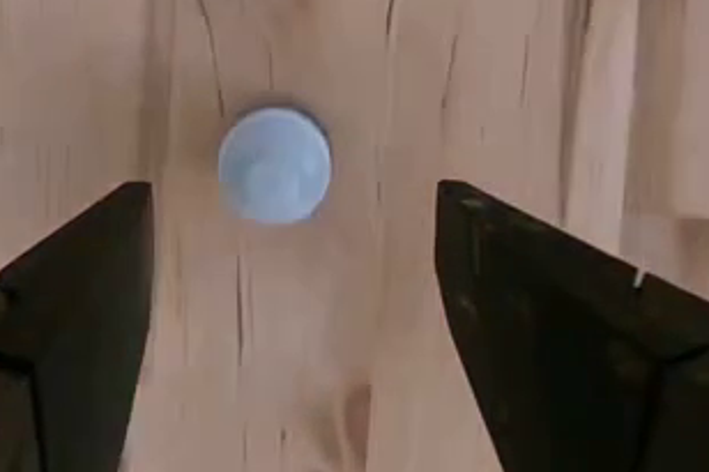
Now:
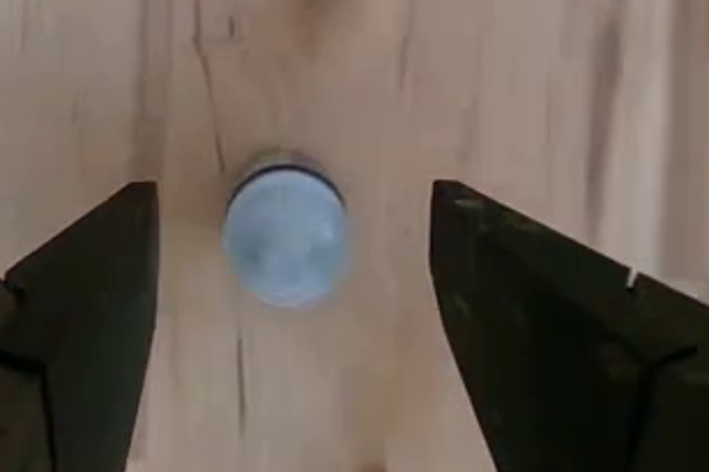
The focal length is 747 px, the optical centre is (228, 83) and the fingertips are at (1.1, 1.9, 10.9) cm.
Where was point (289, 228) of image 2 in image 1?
[280, 166]
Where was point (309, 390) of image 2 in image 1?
[303, 318]
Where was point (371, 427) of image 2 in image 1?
[358, 351]
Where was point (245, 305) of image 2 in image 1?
[242, 237]
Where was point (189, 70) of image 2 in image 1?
[192, 20]
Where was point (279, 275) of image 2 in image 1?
[272, 209]
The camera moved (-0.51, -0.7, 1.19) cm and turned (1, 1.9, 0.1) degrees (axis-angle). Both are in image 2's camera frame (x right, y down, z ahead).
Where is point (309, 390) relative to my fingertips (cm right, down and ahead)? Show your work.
Same point in image 1: (303, 318)
Lens distortion: small
With the camera's turn undone = (303, 318) rotated by (-1, -1.9, -0.1) degrees = (279, 332)
Shift in y = 332 - 390 = -58 px
Pixels from centre = 332 - 83 = 249 px
Depth = (focal length * move down - pixels from centre * move ahead) / shift = (747 * (-0.7) - 249 * 1.19) / (-58) = (-522.9 - 296.31) / (-58) = -819.21 / (-58) = 14.1 cm
Right of the camera = (x - centre x) * depth / focal length = (309 - 228) * 14.1 / 747 = 1.5 cm
Down from the camera = (y - centre y) * depth / focal length = (390 - 83) * 14.1 / 747 = 5.8 cm
Offset = (right, down, depth) - fingertips = (1.5, 5.8, 14.1) - (1.1, 1.9, 10.9) = (0.4, 3.9, 3.2) cm
Between the fingers? no
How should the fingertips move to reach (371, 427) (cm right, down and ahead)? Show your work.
Same point in image 1: (358, 351)
Lens distortion: small
With the camera's turn undone = (358, 351) rotated by (-1, -1.9, -0.1) degrees = (334, 364)
Shift in y = 364 - 427 = -63 px
Pixels from centre = 364 - 83 = 281 px
Depth = (focal length * move down - pixels from centre * move ahead) / shift = (747 * (-0.7) - 281 * 1.19) / (-63) = (-522.9 - 334.39) / (-63) = -857.29 / (-63) = 13.6 cm
Right of the camera = (x - centre x) * depth / focal length = (371 - 228) * 13.6 / 747 = 2.6 cm
Down from the camera = (y - centre y) * depth / focal length = (427 - 83) * 13.6 / 747 = 6.3 cm
Offset = (right, down, depth) - fingertips = (2.6, 6.3, 13.6) - (1.1, 1.9, 10.9) = (1.5, 4.4, 2.7) cm
Between the fingers? no
